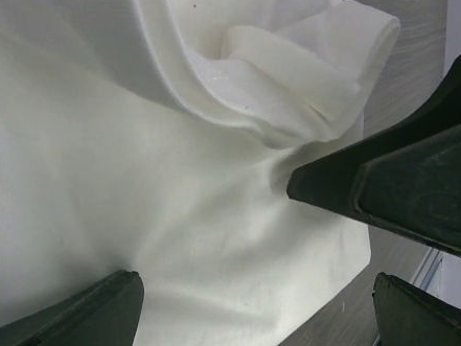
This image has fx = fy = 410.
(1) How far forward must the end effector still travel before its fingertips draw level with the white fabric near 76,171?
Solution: ~0.018 meters
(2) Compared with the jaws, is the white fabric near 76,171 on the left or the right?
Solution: left
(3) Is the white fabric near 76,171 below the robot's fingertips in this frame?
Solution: no
